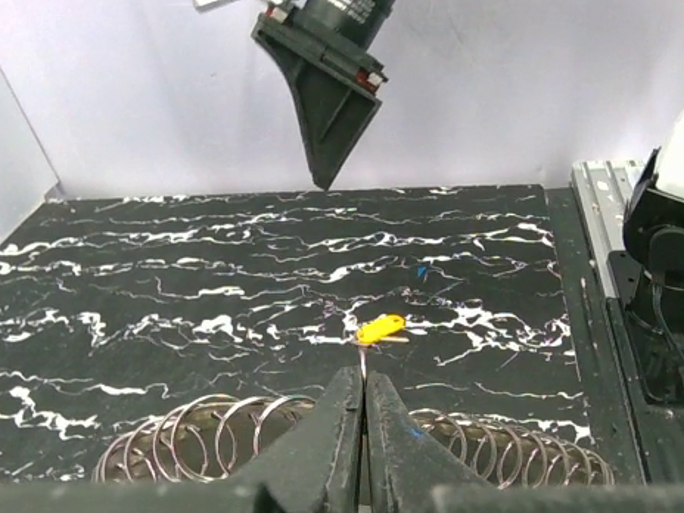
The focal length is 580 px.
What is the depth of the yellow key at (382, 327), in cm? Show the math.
Physical span ≈ 5.2 cm
Opposite edges: (357, 340), (403, 317)
Span in the image = sqrt((403 - 357)^2 + (340 - 317)^2) = 51 px
Depth = focal length * physical span / span in the image = 580 * 5.2 / 51 = 59.1 cm
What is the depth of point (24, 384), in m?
0.556
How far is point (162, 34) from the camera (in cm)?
68.2
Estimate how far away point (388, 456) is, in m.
0.087
